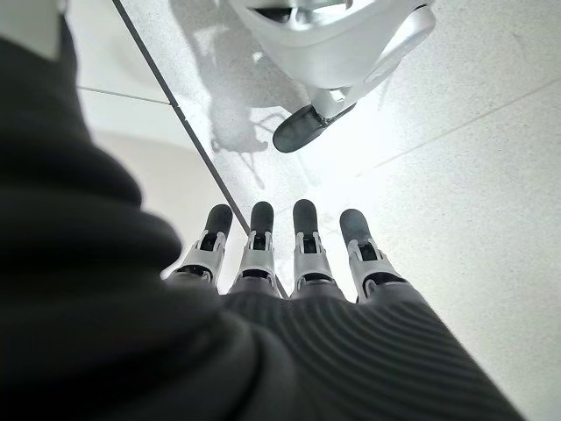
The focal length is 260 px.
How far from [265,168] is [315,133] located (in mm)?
124

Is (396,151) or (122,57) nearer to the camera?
(122,57)

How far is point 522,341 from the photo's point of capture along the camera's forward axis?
1.915 ft

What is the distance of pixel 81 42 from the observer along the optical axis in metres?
0.302

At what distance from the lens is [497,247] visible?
538 millimetres

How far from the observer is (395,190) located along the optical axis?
53.7 cm

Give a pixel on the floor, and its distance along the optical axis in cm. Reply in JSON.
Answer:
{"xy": [473, 202], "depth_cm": 52.3}

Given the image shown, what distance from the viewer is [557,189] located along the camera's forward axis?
0.502 m

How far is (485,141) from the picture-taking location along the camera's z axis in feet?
1.645

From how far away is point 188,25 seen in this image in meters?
0.504

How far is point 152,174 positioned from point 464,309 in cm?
70.3

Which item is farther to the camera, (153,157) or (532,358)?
(532,358)

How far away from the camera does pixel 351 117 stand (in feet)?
1.682

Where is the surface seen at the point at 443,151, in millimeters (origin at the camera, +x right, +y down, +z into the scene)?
(364, -121, 510)

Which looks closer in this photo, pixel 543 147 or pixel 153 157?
pixel 153 157

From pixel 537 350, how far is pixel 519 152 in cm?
47.1

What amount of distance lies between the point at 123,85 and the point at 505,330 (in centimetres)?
89.4

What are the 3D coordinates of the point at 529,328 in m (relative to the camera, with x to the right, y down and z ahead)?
(0.616, 0.262, 0.573)
